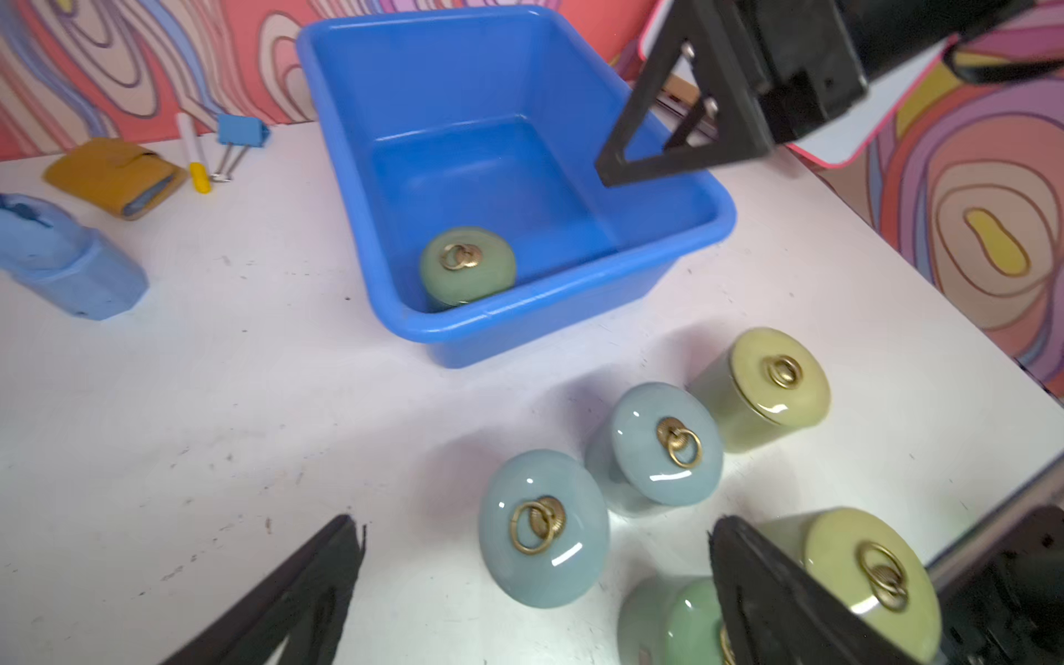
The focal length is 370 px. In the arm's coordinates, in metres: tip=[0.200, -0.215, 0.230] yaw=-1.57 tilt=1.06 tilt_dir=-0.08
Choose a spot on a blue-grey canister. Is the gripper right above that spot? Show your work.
Blue-grey canister: pixel (543, 529)
Going straight down, the gripper lands at: (503, 566)
Gap right in the picture ≈ 0.022 m
Gap up in the picture ≈ 0.016 m
Picture right, in the arm's axes = (cos(yaw), sin(yaw)) = (cos(-1.57), sin(-1.57)) = (0.001, -1.000)
Picture up, in the arm's axes = (-sin(yaw), cos(yaw)) = (1.000, 0.001)
Move = gap right × picture right + gap up × picture up = 0.022 × (0.001, -1.000) + 0.016 × (1.000, 0.001) = (0.016, -0.022) m
Goal = tip + move = (0.200, -0.215) + (0.016, -0.022) = (0.216, -0.237) m
Length of the move = √(0.016² + (-0.022)²) = 0.027 m
Lined up (within 0.02 m)? 0.027 ≥ 0.02, so no
